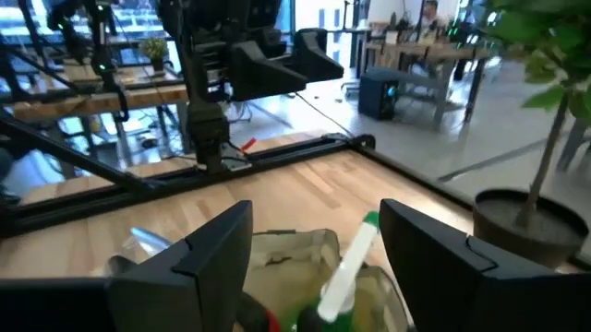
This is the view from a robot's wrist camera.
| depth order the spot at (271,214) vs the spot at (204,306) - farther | the spot at (271,214) |
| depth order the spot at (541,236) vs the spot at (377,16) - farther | the spot at (377,16) |
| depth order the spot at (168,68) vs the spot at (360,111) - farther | the spot at (360,111) |
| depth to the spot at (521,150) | 282cm |
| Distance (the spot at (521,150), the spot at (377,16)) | 258cm |
